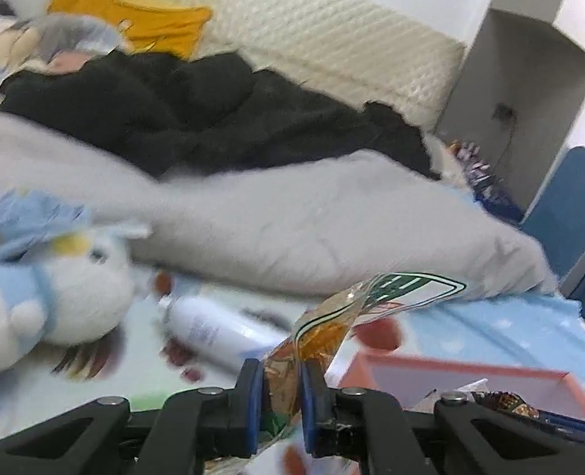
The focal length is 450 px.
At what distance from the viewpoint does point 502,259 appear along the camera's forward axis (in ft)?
2.79

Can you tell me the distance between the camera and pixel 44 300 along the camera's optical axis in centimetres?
37.9

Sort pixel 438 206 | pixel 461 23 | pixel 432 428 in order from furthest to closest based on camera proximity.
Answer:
pixel 461 23, pixel 438 206, pixel 432 428

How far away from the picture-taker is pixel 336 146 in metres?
0.94

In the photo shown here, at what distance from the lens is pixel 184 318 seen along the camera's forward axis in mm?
487

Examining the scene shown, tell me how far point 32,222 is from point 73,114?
0.35 meters

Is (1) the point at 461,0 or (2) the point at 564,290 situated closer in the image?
(1) the point at 461,0

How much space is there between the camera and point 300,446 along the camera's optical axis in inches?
17.25

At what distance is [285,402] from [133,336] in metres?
0.39

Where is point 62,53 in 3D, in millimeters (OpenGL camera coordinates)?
(-678, 560, -1153)

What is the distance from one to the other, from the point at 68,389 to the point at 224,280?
0.29 m

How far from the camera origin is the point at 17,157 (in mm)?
587

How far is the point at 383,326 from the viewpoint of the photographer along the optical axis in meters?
0.68

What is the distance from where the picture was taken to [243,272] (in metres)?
0.62

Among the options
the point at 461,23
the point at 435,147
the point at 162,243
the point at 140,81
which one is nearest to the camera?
the point at 162,243

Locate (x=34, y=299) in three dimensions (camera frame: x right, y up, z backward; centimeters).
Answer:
(-23.5, -5.4, -36.5)

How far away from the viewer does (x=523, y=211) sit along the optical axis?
77.82 inches

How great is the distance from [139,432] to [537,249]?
1.03 metres

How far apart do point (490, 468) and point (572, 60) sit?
226.8 cm

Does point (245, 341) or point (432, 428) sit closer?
point (432, 428)

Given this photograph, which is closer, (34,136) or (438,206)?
(34,136)

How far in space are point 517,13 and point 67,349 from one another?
2069 millimetres

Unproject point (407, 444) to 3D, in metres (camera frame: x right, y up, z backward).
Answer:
(0.022, -0.039, -0.078)
